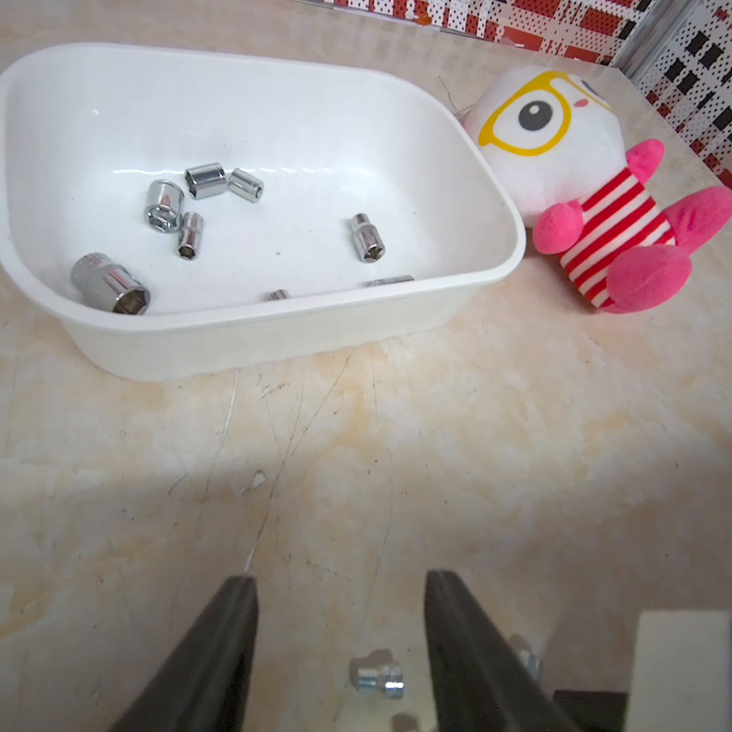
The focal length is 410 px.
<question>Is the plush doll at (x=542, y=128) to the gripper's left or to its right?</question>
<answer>right</answer>
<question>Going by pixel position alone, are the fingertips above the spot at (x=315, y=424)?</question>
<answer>no</answer>
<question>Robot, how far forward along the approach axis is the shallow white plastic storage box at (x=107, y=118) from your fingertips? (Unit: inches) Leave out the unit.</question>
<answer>7.7</answer>
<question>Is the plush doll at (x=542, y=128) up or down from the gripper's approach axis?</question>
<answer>up</answer>
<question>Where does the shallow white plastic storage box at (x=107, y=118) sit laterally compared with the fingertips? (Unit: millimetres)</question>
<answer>left: 127</answer>
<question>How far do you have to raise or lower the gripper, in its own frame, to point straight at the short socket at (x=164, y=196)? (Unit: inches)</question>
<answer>up: 2.4</answer>
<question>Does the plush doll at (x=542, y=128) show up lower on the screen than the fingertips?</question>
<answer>no</answer>
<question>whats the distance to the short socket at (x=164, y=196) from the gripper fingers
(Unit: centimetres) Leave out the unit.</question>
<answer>21.8</answer>
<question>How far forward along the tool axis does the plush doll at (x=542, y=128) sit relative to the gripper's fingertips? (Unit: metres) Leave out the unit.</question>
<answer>0.254</answer>
